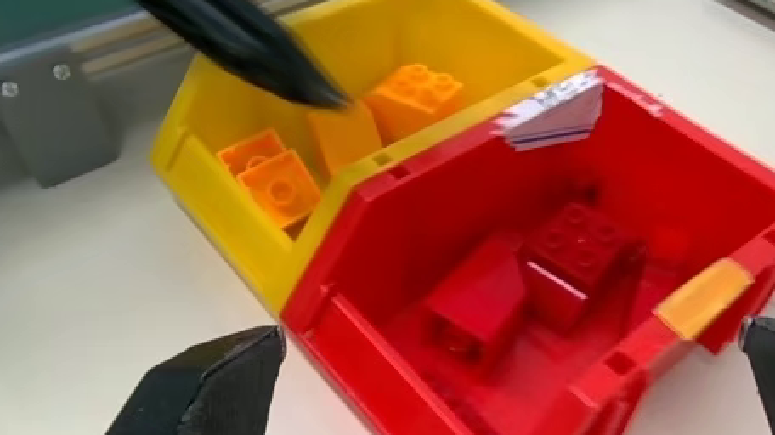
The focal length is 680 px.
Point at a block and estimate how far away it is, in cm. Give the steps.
Position in the image: (415, 97)
Edge pixels: (376, 116), (452, 78)
Size in pixels = sqrt((452 - 376)**2 + (116 - 78)**2) = 85 px
True size ~ 4.3 cm
Depth = focal length * true size / size in pixels = 680 * 4.3 / 85 = 34.4 cm
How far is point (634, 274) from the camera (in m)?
0.312
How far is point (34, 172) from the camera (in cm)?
33.3
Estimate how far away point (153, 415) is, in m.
0.070
